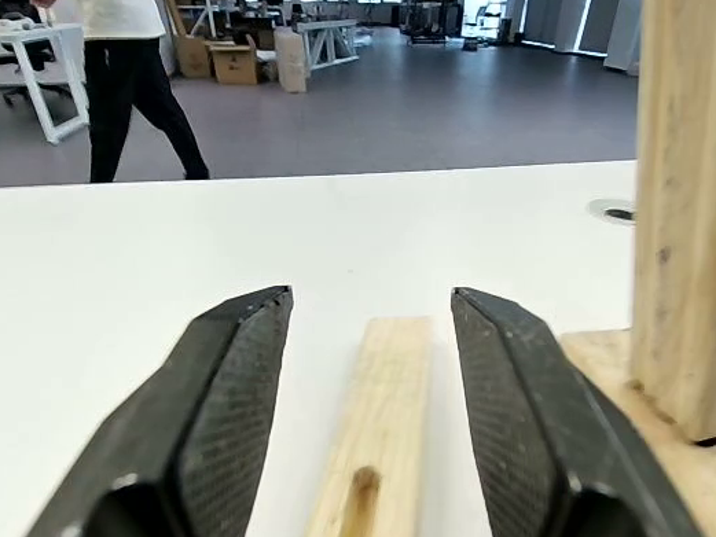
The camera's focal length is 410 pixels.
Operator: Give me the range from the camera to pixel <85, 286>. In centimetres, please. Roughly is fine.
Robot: 30 cm
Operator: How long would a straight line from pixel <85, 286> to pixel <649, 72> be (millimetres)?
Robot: 338 mm
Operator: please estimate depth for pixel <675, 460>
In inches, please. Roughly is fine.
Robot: 6 in
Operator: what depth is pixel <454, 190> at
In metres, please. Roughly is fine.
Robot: 0.44 m
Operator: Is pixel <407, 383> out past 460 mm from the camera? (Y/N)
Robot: N
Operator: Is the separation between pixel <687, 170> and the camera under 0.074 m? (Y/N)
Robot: N
